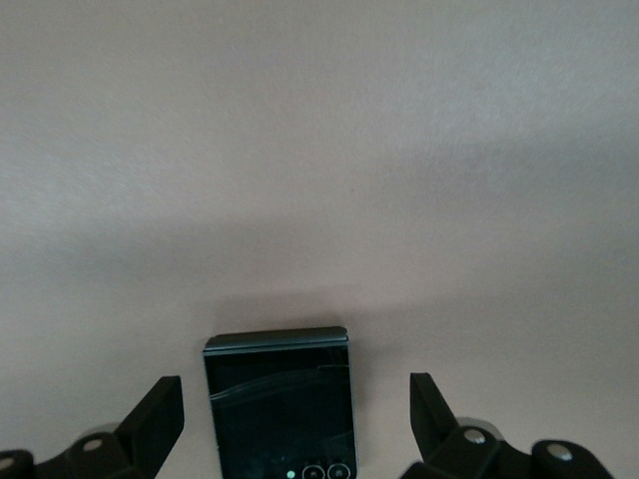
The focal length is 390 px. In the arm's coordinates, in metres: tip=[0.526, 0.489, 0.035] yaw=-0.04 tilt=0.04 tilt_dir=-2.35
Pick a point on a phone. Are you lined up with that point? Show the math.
Phone: pixel (281, 404)
Going straight down, the gripper lands at: (299, 366)
Offset right in the picture ≈ -0.008 m
Offset up in the picture ≈ -0.019 m
Picture right, in the arm's axes = (cos(yaw), sin(yaw)) = (cos(-0.04), sin(-0.04)) = (0.999, -0.040)
Picture up, in the arm's axes = (-sin(yaw), cos(yaw)) = (0.040, 0.999)
Move = offset right · picture right + offset up · picture up = -0.008 · (0.999, -0.040) + (-0.019) · (0.040, 0.999) = (-0.009, -0.019) m
Target = tip + move = (0.526, 0.489) + (-0.009, -0.019) = (0.517, 0.470) m
Length of the move = √((-0.009)² + (-0.019)²) = 0.021 m
Lined up (within 0.02 m)? 0.021 ≥ 0.02, so no
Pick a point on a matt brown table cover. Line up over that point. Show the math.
Matt brown table cover: pixel (319, 150)
Going straight down, the gripper lands at: (299, 366)
Offset right in the picture ≈ 0.011 m
Offset up in the picture ≈ 0.099 m
Picture right, in the arm's axes = (cos(yaw), sin(yaw)) = (cos(-0.04), sin(-0.04)) = (0.999, -0.040)
Picture up, in the arm's axes = (-sin(yaw), cos(yaw)) = (0.040, 0.999)
Move = offset right · picture right + offset up · picture up = 0.011 · (0.999, -0.040) + 0.099 · (0.040, 0.999) = (0.015, 0.098) m
Target = tip + move = (0.526, 0.489) + (0.015, 0.098) = (0.541, 0.587) m
Length of the move = √(0.015² + 0.098²) = 0.099 m
Lined up already (within 0.02 m)? 0.099 ≥ 0.02, so no
